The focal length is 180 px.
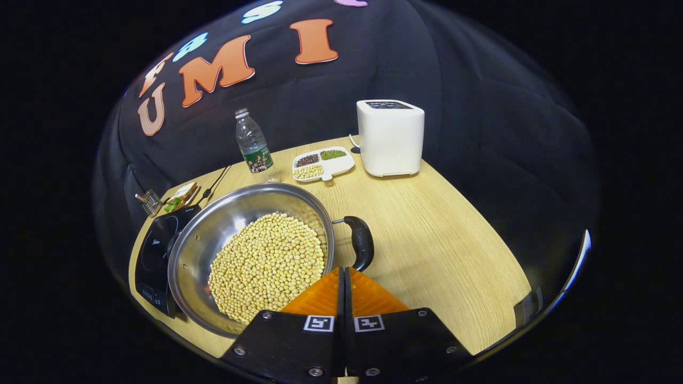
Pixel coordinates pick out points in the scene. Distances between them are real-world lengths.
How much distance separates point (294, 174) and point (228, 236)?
214mm

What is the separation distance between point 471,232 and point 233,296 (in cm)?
37.9

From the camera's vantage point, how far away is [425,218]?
25.5 centimetres

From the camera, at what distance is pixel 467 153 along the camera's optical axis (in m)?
0.60

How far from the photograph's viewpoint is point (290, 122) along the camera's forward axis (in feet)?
1.85

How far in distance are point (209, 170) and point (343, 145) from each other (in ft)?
1.99

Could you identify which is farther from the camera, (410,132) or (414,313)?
(410,132)

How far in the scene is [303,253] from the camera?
21.6 cm

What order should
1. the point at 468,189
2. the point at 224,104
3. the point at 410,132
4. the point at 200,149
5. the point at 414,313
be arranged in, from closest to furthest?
the point at 414,313, the point at 410,132, the point at 224,104, the point at 200,149, the point at 468,189

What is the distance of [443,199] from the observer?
28.2cm

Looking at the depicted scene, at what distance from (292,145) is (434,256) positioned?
2.051 ft

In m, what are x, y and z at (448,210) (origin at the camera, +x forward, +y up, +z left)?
(0.259, -0.029, -0.188)

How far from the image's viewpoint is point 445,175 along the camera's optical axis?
77.3 centimetres

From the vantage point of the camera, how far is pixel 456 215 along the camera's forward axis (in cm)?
24.8

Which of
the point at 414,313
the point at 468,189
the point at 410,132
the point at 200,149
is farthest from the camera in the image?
the point at 468,189

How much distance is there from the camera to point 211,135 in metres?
0.50

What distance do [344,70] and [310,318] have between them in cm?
71.0

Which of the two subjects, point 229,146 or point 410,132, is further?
point 229,146

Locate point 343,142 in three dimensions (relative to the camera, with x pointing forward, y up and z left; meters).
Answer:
(0.542, 0.204, -0.005)

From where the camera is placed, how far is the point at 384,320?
5.8 centimetres

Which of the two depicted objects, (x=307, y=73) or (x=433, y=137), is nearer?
(x=307, y=73)

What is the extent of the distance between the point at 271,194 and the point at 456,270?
1.019ft

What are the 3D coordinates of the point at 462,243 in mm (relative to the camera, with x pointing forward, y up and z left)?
(202, -81, -183)
